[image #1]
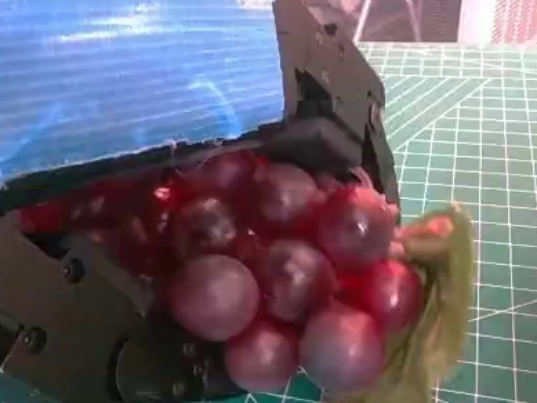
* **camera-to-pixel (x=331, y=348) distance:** 103 mm
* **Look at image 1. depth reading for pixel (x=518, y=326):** 151 mm
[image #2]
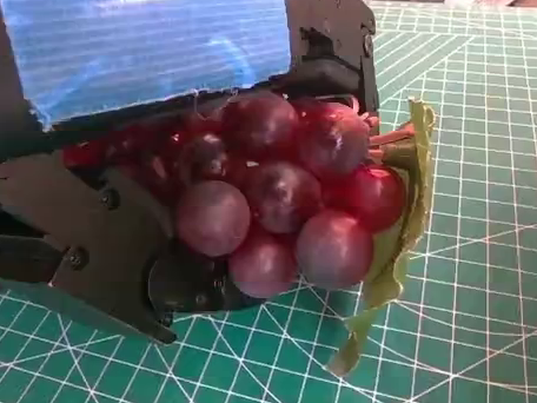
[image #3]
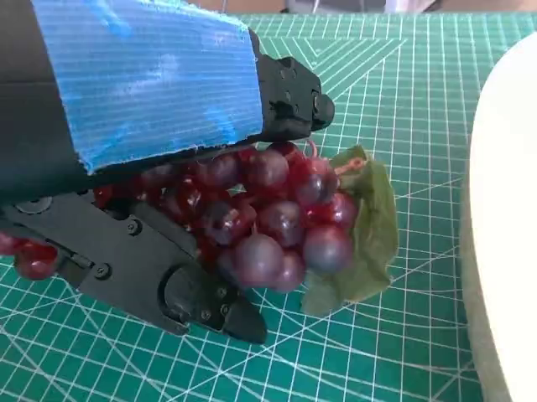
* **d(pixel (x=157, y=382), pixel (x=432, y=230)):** 138 mm
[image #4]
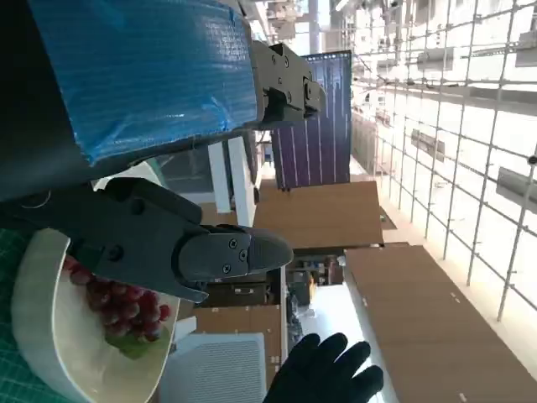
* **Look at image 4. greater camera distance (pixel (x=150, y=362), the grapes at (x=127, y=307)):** Pixel (x=150, y=362)
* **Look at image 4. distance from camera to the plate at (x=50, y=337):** 205 mm
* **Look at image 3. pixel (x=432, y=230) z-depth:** 156 mm
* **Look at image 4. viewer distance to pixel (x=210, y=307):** 2742 mm
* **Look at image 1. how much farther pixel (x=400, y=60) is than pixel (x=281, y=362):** 194 mm
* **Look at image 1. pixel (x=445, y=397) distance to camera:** 136 mm
